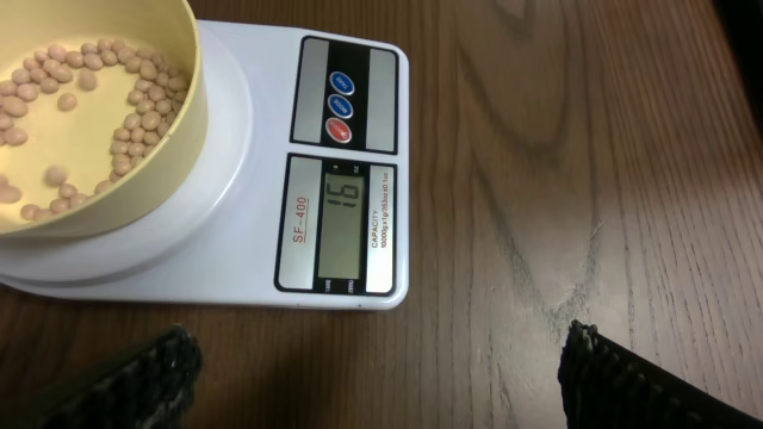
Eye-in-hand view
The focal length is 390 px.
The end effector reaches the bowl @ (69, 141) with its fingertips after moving 134 millimetres left, 28 millimetres up and 91 millimetres forward.
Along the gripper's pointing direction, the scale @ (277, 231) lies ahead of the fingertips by 87 millimetres.
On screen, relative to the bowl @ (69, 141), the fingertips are lower.
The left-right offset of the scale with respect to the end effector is 49 millimetres left.
